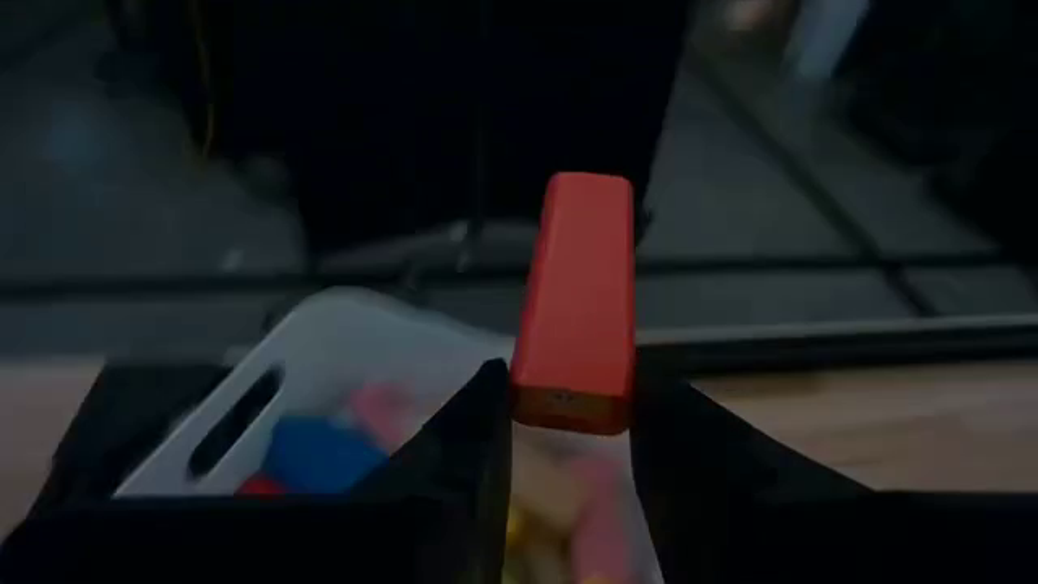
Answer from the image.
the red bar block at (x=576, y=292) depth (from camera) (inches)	4.5
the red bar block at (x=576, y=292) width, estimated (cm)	2.3
